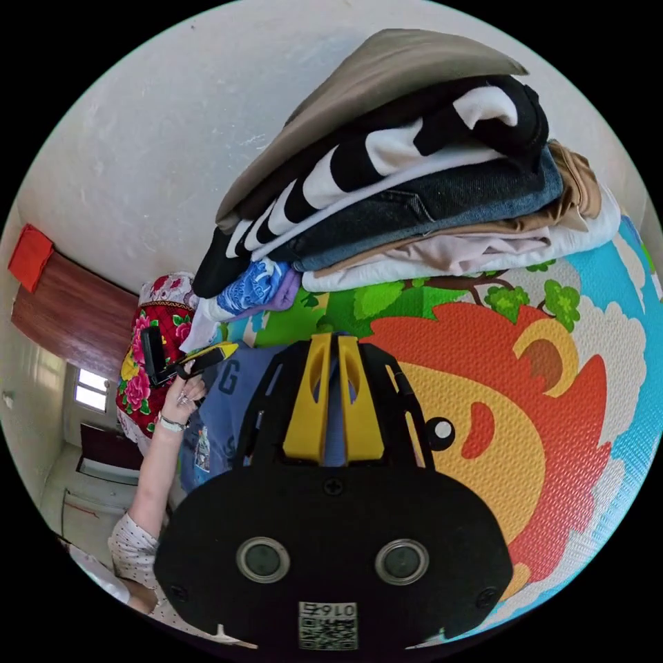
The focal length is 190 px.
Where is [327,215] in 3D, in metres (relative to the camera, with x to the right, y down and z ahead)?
(-0.006, -0.107, 0.153)

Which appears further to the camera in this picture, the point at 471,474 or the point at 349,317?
the point at 349,317

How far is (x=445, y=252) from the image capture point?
0.504ft

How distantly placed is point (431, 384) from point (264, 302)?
0.875 ft

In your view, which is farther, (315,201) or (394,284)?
(394,284)

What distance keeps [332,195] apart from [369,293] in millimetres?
154

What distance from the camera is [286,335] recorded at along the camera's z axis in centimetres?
34.1

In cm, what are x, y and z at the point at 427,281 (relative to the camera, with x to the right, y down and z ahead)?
(11.4, -6.8, 21.7)

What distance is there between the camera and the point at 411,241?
0.592ft

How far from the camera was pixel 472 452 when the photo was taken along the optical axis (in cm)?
12.5

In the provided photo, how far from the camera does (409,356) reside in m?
0.20

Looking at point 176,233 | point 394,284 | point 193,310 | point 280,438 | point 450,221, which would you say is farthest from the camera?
point 193,310

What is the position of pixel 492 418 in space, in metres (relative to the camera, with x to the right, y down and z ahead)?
(0.136, 0.070, 0.126)

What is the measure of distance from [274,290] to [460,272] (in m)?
0.26

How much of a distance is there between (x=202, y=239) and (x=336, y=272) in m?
0.69

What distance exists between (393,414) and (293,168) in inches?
7.95

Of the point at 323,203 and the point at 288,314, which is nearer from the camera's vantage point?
the point at 323,203

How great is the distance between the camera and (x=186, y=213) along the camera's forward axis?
483mm

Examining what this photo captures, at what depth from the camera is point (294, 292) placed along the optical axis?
34.9 centimetres

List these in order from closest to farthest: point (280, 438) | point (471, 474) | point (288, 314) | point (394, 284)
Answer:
point (280, 438) → point (471, 474) → point (394, 284) → point (288, 314)

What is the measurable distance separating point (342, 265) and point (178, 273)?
39.86 inches

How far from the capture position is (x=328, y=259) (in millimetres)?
244

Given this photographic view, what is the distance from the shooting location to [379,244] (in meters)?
0.20
